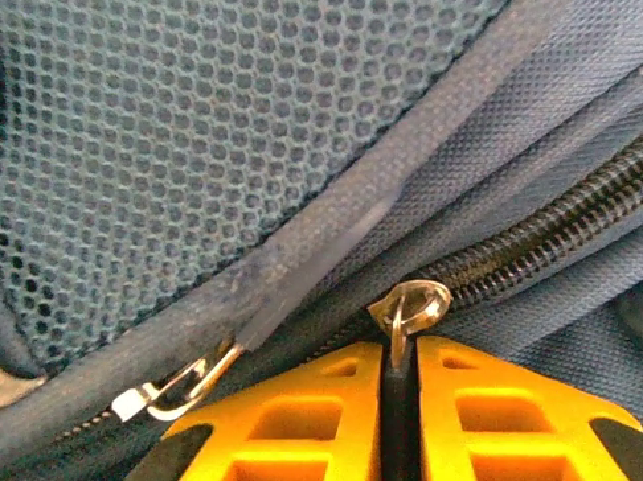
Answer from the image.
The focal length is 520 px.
- how far should the hand go to the side and up or down to be in front of the bag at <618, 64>
No need to be exact.
- right: 3 cm; up: 5 cm
- Report the distance the bag lies ahead of the fingertips along the gripper's heading. No need to be exact.
- roughly 1 cm
- Operator here: in the gripper camera, should I jog up or down to aim at the metal zipper slider at <413, 308>?
- up
